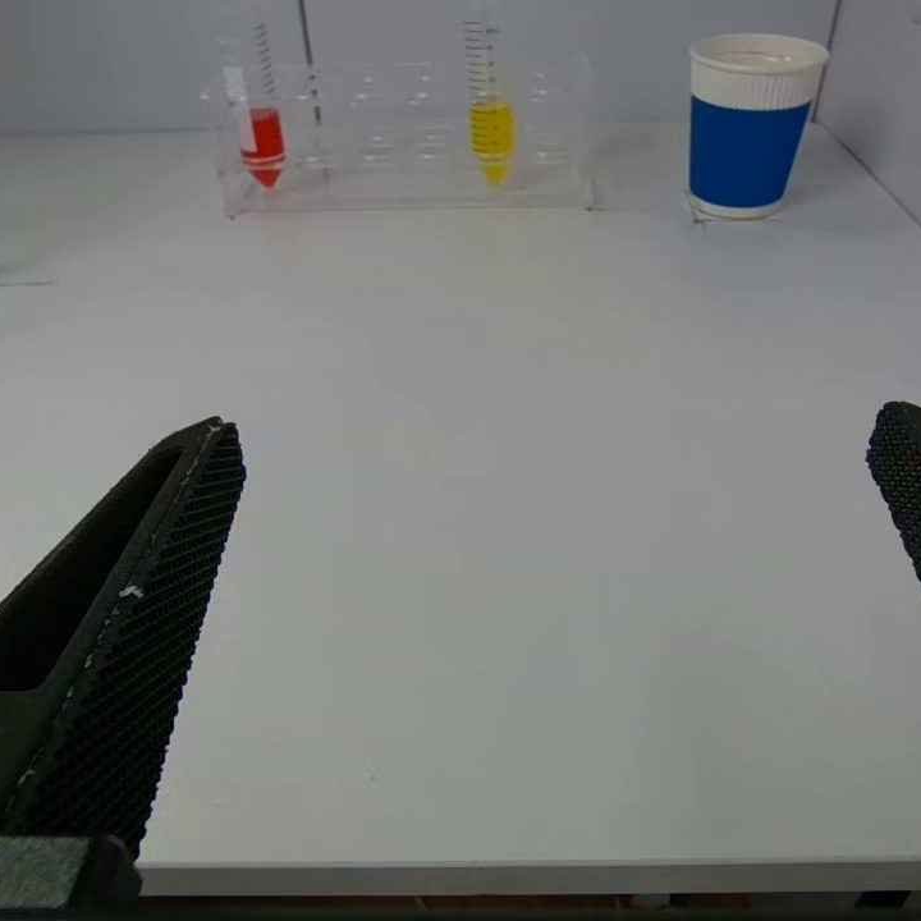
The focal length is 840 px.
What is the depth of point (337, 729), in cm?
24.3
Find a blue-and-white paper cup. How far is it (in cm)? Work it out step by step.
Location: (756, 72)
Opposite edges: (691, 125), (804, 126)
Apparent span = √((804 - 691)² + (126 - 125)²) = 113 px
Actual span ≈ 6.3 cm
Distance = focal length × actual span / apparent span = 840 × 6.3 / 113 = 46.8 cm
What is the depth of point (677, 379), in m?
0.38
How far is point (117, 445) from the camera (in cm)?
35.0
